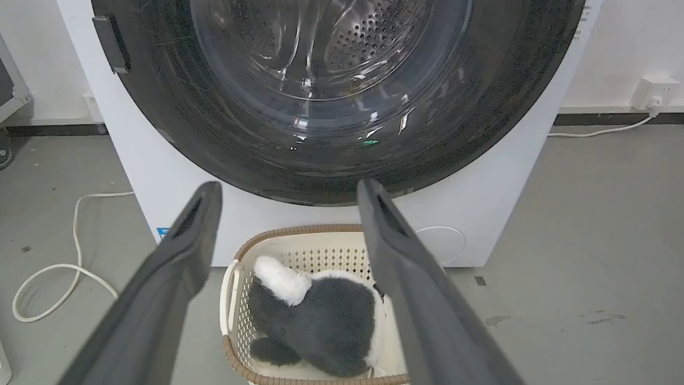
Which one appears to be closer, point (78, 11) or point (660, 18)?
point (78, 11)

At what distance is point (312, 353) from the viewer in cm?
49.2

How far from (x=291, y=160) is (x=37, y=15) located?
3.124 feet

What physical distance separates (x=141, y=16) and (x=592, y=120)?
4.091 ft

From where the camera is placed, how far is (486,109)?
1.325 feet

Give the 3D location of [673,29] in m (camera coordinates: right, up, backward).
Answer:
(0.890, 0.436, -0.944)

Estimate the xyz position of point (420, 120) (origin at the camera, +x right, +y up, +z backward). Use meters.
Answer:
(0.095, 0.087, -0.427)

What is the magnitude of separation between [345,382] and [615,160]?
3.264 ft

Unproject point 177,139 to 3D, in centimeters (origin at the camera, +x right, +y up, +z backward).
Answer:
(-20.9, 6.6, -41.2)

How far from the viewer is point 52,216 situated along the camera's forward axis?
30.34 inches

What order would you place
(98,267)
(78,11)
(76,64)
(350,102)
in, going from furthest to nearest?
(76,64)
(98,267)
(350,102)
(78,11)

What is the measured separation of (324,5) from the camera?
1.292 ft

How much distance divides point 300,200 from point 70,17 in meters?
0.354

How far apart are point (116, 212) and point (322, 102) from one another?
2.105 ft

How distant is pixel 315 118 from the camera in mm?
475

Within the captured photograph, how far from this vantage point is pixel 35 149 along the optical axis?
3.239ft

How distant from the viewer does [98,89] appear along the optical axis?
38.9 cm

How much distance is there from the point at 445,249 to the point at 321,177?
29.9cm

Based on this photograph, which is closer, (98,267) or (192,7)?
(192,7)

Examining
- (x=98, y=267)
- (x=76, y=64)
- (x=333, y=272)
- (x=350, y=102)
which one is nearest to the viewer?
(x=350, y=102)

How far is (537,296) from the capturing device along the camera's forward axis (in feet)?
2.218

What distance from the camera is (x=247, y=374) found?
394mm

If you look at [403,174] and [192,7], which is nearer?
[192,7]
